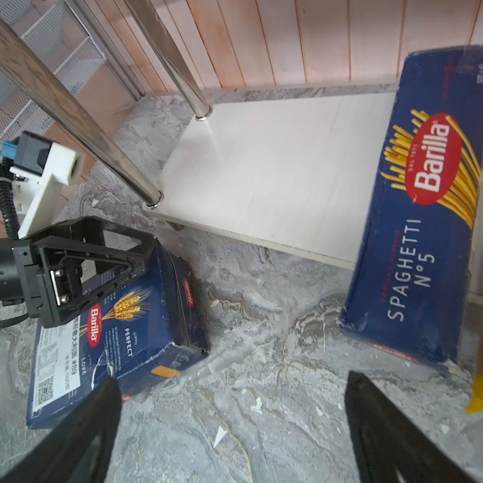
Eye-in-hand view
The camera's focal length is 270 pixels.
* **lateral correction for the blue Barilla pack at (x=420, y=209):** right
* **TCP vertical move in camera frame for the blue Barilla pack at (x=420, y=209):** up
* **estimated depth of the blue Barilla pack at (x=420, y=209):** 19.4 cm
